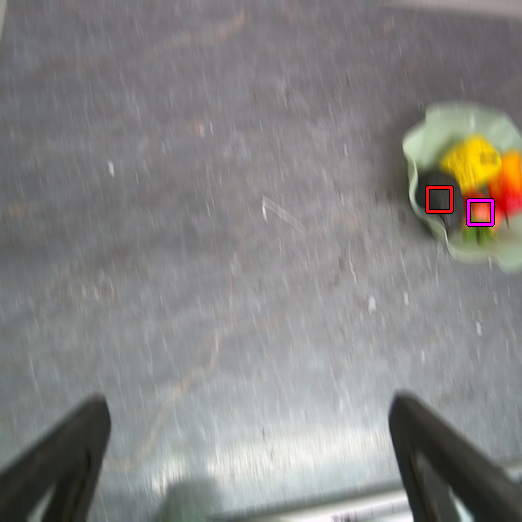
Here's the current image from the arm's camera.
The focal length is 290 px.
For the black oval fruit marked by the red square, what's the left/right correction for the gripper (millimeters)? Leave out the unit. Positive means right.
254
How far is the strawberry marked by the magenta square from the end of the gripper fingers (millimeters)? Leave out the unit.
448
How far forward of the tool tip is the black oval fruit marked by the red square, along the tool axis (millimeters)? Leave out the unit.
318
